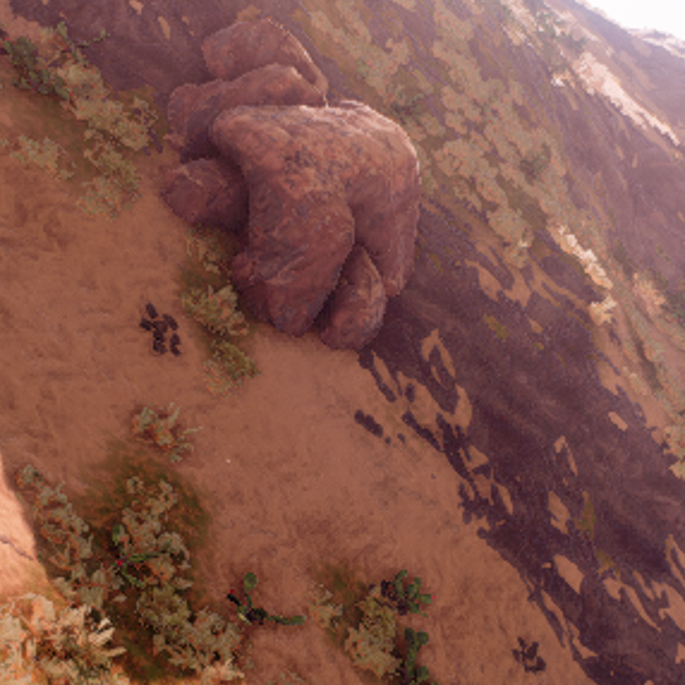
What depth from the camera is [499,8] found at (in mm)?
23293

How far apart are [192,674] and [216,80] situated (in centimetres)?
972

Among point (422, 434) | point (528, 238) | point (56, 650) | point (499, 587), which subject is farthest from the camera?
point (528, 238)

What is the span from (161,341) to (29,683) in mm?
5814

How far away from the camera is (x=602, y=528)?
1337cm

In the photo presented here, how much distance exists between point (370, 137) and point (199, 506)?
6808 millimetres

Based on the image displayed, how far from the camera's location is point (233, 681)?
6.16 m

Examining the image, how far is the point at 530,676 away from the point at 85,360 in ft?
24.3

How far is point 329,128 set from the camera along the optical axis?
12084mm

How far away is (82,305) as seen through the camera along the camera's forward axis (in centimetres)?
877

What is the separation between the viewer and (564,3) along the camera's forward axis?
1365 inches

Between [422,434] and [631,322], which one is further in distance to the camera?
[631,322]

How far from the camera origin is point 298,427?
33.5ft

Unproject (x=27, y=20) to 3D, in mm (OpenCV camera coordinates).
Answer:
(-4636, -4618, 11798)

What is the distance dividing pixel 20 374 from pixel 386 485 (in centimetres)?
548

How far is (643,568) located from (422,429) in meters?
5.08

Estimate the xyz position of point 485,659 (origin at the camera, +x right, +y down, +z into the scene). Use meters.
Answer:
(1.90, 4.28, 9.86)

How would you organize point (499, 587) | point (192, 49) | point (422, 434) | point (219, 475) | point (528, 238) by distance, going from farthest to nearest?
point (528, 238)
point (192, 49)
point (422, 434)
point (499, 587)
point (219, 475)

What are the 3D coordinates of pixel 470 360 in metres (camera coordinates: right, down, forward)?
(2.22, 0.39, 13.54)

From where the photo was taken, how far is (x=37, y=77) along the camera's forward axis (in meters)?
10.8

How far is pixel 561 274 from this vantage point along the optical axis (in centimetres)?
1657

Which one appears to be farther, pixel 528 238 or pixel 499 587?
pixel 528 238
